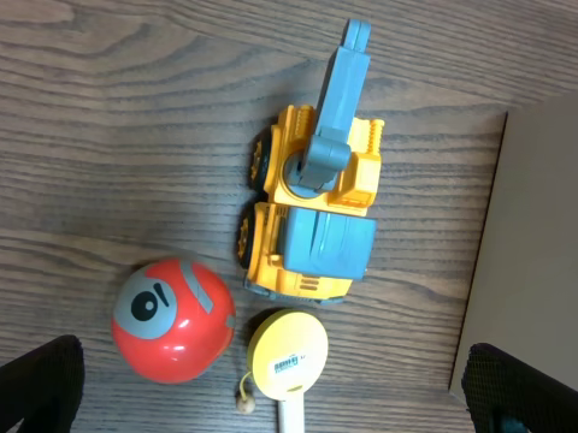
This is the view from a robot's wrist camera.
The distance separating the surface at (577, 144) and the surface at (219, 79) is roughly one hundred ninety-three millimetres.
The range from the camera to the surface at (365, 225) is one hundred seventy-two millimetres.
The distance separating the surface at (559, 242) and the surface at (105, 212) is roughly two hundred thirty-eight millimetres.
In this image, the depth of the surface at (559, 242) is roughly two hundred millimetres.
